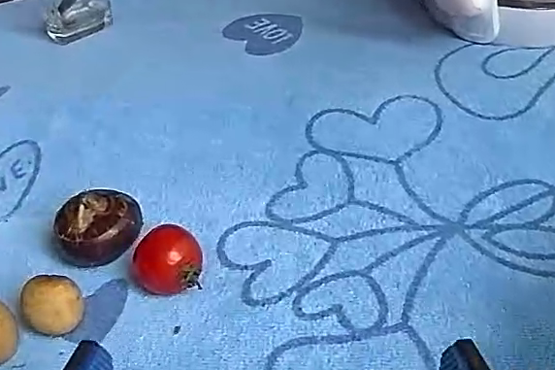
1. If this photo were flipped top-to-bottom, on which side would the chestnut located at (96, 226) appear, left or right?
Left.
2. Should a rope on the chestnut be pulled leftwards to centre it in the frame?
No.
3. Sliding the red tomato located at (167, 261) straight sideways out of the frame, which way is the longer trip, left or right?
Right.
